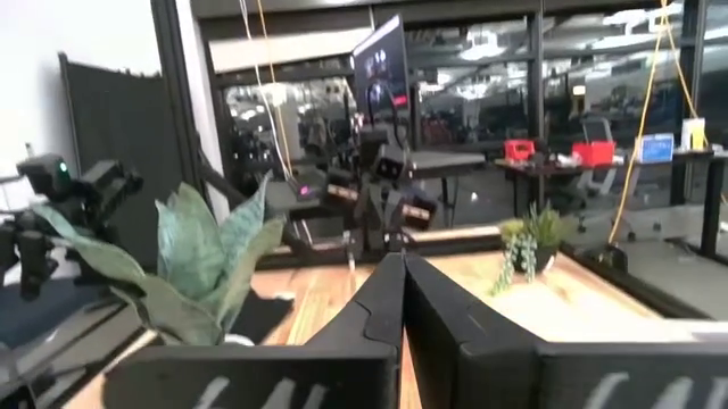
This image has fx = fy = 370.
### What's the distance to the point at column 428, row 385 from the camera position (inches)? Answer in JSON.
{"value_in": 3.0}

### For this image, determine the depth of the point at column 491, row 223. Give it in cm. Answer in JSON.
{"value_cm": 419.7}

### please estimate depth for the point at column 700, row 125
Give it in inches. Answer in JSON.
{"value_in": 100.9}

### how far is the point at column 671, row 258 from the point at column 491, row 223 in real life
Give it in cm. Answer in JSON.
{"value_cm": 164.0}

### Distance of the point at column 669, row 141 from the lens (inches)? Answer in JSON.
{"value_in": 96.7}

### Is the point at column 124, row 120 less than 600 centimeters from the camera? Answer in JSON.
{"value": true}

